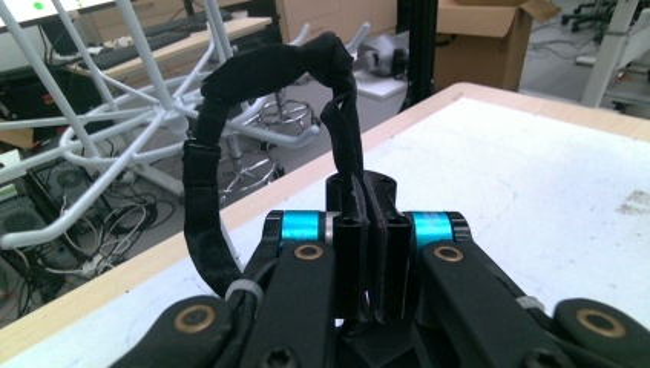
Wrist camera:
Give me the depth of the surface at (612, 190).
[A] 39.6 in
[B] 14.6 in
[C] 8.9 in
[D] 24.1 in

[B] 14.6 in

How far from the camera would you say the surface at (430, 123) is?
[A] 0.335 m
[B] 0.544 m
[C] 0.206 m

[B] 0.544 m

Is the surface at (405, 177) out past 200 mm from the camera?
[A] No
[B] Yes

[B] Yes

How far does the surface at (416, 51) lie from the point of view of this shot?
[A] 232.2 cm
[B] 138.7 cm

[B] 138.7 cm

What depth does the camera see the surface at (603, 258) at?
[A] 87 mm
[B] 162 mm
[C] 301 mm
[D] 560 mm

[C] 301 mm

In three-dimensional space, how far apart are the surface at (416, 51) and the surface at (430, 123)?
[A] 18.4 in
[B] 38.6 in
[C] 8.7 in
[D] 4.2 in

[B] 38.6 in

